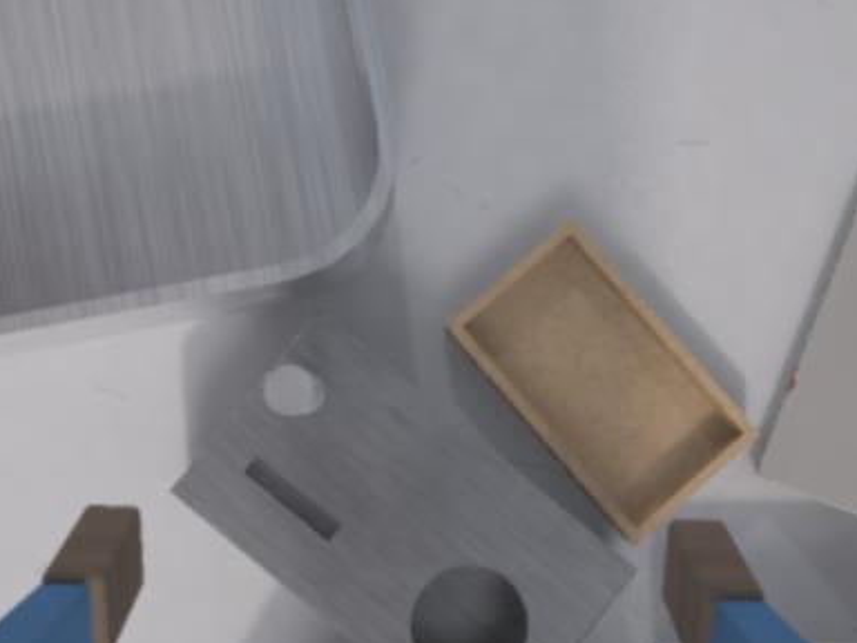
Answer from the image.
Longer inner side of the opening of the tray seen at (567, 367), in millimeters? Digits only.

67

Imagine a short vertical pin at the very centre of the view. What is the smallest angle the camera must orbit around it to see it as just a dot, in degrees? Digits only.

5

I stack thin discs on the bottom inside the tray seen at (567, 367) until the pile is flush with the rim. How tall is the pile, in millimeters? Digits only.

8

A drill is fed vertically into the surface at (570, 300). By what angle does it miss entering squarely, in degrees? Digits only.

0

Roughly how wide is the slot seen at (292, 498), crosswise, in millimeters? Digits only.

5

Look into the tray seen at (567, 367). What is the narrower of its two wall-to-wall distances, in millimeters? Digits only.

37

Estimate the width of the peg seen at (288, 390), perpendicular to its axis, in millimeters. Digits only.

10

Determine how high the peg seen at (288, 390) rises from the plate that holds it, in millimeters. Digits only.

48

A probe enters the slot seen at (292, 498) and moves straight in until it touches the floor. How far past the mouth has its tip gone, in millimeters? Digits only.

6

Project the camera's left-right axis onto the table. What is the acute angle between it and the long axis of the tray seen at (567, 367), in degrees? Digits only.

49

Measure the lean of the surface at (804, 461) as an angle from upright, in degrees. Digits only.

58

